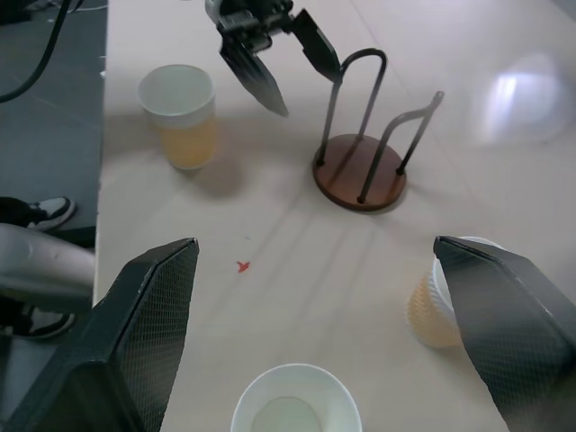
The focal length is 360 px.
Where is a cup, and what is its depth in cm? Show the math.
Position in the image: (176, 92)
Edge pixels: (163, 66), (209, 159)
Size in the image = sqrt((209 - 163)**2 + (159 - 66)**2) = 104 px
Actual size ~ 10.2 cm
Depth = focal length * actual size / size in the image = 360 * 10.2 / 104 = 35.3 cm
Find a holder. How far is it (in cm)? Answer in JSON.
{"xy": [361, 177], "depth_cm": 39.3}
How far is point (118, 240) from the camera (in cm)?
33.9
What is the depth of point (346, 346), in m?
0.301
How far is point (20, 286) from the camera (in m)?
0.440
